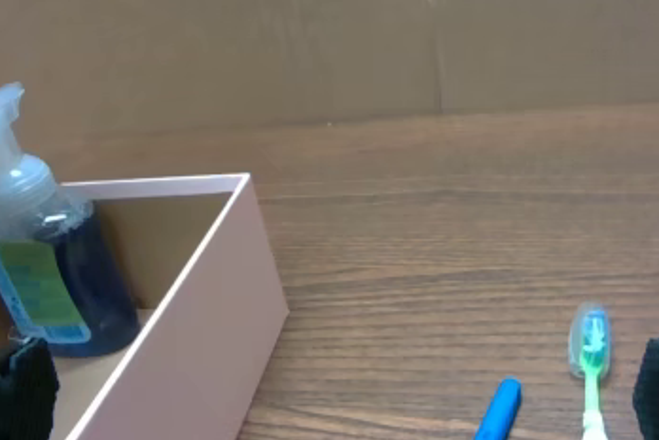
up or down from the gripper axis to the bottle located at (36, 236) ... down
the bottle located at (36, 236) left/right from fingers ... 17.4 cm to the left
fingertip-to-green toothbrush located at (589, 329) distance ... 25.9 cm
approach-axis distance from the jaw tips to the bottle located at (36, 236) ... 22.7 cm
